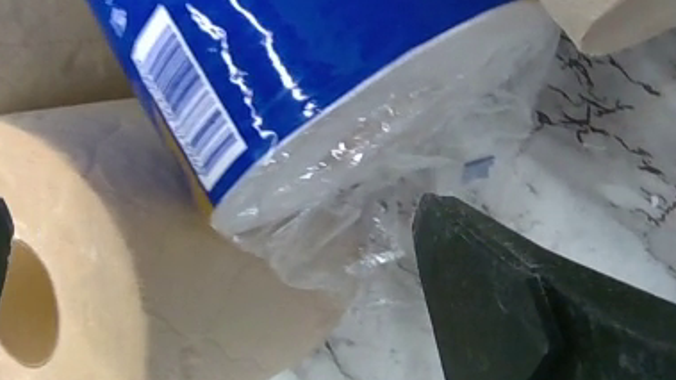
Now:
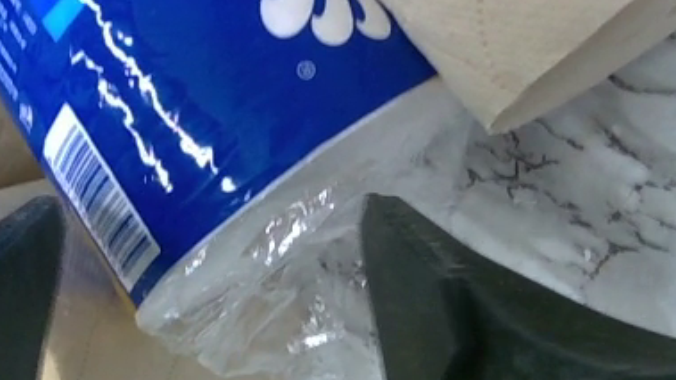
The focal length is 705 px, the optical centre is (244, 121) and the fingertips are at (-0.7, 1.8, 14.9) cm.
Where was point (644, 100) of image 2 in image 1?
out of view
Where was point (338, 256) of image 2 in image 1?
[399, 196]
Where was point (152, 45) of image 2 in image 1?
out of view
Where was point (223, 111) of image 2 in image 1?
[315, 16]
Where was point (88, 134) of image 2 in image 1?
[181, 35]
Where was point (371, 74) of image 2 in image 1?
out of view
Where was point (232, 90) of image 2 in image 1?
out of view
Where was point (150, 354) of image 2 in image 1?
[218, 261]
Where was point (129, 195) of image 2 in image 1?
[218, 93]
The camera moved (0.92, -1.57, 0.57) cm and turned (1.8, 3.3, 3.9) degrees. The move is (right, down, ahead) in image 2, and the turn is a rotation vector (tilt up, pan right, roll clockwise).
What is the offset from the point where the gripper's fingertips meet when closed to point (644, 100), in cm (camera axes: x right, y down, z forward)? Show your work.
In image 1: out of view, so can't triangulate
Depth by eye ≈ 17.8 cm
Right of the camera = (x − centre x) × depth / focal length = (644 − 244) × 17.8 / 705 = 10.1 cm
Down from the camera = (y − centre y) × depth / focal length = (100 − 121) × 17.8 / 705 = -0.5 cm
From the fingertips = (right, down, depth) − fingertips = (10.1, -0.5, 17.8) − (-0.7, 1.8, 14.9) = (10.8, -2.3, 2.9) cm
If I closed now, would that point be between the fingertips? no
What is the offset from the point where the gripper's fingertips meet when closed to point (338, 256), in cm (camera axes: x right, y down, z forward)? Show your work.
In image 1: (399, 196)
Lens distortion: small
Corrected for the turn = (399, 196) rotated by (-1.8, -3.3, -3.9) degrees = (363, 208)
Disparity in y = 208 − 256 = -48 px
Pixels from centre = 208 − 121 = 87 px
Depth = (focal length × move down − pixels from centre × move ahead) / disparity = (705 × (-1.57) − 87 × 0.57) / (-48) = (-1106.85 − 49.59) / (-48) = -1156.44 / (-48) = 24.1 cm
Right of the camera = (x − centre x) × depth / focal length = (338 − 244) × 24.1 / 705 = 3.2 cm
Down from the camera = (y − centre y) × depth / focal length = (256 − 121) × 24.1 / 705 = 4.6 cm
From the fingertips = (right, down, depth) − fingertips = (3.2, 4.6, 24.1) − (-0.7, 1.8, 14.9) = (3.9, 2.8, 9.2) cm
If I closed now, would that point be between the fingertips? no
